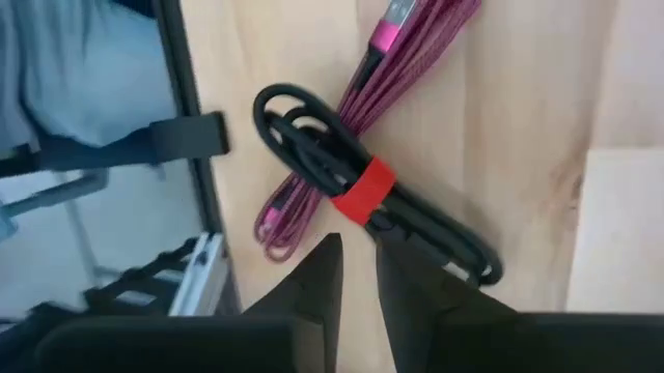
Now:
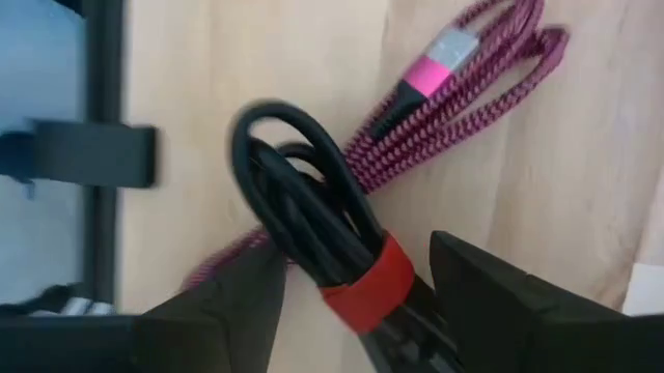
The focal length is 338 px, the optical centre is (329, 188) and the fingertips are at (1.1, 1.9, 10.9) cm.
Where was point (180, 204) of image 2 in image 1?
[247, 160]
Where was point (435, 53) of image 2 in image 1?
[389, 15]
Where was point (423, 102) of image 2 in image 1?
[383, 56]
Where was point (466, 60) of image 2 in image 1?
[408, 17]
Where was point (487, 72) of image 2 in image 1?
[424, 21]
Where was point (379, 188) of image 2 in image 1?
[368, 123]
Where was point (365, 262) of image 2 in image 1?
[353, 180]
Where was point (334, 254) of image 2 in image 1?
[335, 178]
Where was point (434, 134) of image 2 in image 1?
[397, 78]
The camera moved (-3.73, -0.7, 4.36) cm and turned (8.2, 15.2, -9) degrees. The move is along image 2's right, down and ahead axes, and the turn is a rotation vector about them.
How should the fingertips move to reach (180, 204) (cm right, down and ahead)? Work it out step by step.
Same point in image 1: (247, 160)
Lens distortion: small
Without the rotation = (247, 160) rotated by (-8.2, -15.2, 9) degrees = (146, 187)
Parallax in x = 146 - 180 = -34 px
Pixels from centre = 146 - 329 = -183 px
Depth = (focal length × move right - pixels from centre × move ahead) / parallax = (338 × (-3.73) - (-183) × 4.36) / (-34) = (-1260.74 - (-797.88)) / (-34) = -462.86 / (-34) = 13.6 cm
Right of the camera = (x - centre x) × depth / focal length = (180 - 329) × 13.6 / 338 = -6.0 cm
Down from the camera = (y - centre y) × depth / focal length = (204 - 188) × 13.6 / 338 = 0.6 cm
Offset = (right, down, depth) - fingertips = (-6.0, 0.6, 13.6) - (1.1, 1.9, 10.9) = (-7.1, -1.3, 2.7) cm
Is that point where the fingertips would close? no
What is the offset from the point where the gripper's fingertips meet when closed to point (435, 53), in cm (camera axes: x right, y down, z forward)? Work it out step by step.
Same point in image 1: (389, 15)
Lens distortion: small
Without the rotation = (389, 15) rotated by (-8.2, -15.2, 9) degrees = (319, 79)
Parallax in x = 319 - 435 = -116 px
Pixels from centre = 319 - 329 = -10 px
Depth = (focal length × move right - pixels from centre × move ahead) / parallax = (338 × (-3.73) - (-10) × 4.36) / (-116) = (-1260.74 - (-43.6)) / (-116) = -1217.14 / (-116) = 10.5 cm
Right of the camera = (x - centre x) × depth / focal length = (435 - 329) × 10.5 / 338 = 3.3 cm
Down from the camera = (y - centre y) × depth / focal length = (53 - 188) × 10.5 / 338 = -4.2 cm
Offset = (right, down, depth) - fingertips = (3.3, -4.2, 10.5) - (1.1, 1.9, 10.9) = (2.2, -6.1, -0.4) cm
Is that point where the fingertips would close? no
